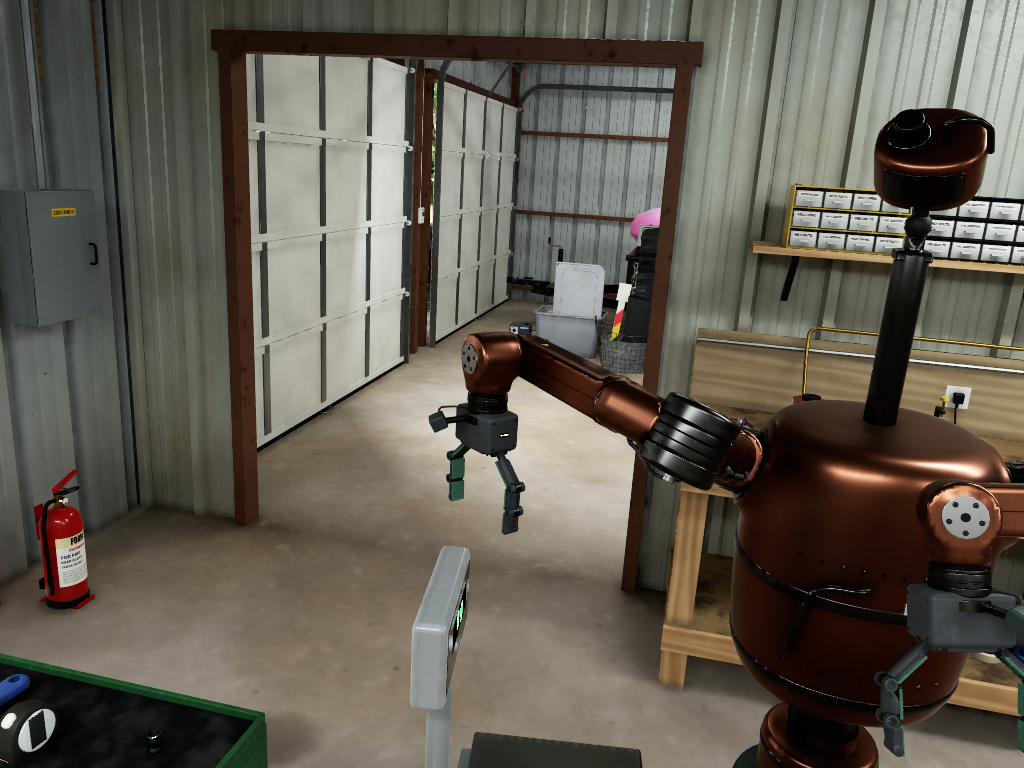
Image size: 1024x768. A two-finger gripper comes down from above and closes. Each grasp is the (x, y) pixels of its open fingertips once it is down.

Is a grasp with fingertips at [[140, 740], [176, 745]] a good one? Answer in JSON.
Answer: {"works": true}

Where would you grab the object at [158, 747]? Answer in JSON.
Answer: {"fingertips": [[138, 751], [170, 743]]}

